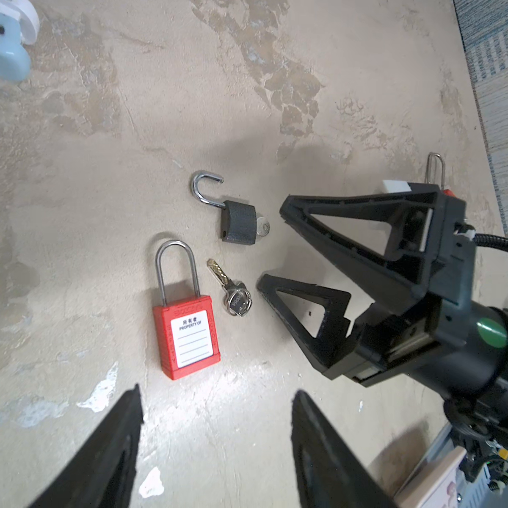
Operator: If a printer prints this photo starting from its top edge, which of the silver shackle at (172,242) or the padlock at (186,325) gets printed first? Format: JSON
Robot: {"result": "the silver shackle"}
Operator: If y counts upward from the bottom of the image, does max(y of the padlock, y of the silver shackle) equal the y of the padlock? Format: JSON
Robot: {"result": "no"}
